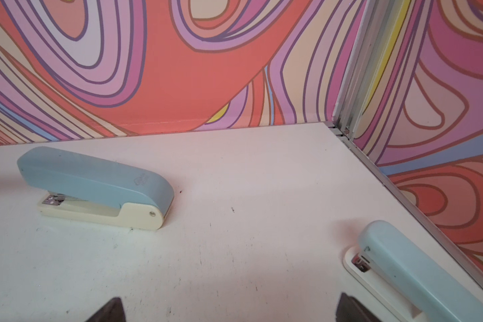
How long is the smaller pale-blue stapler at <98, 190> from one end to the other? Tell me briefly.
I'd say 14.8 centimetres.

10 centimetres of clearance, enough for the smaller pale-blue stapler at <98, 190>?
Yes.

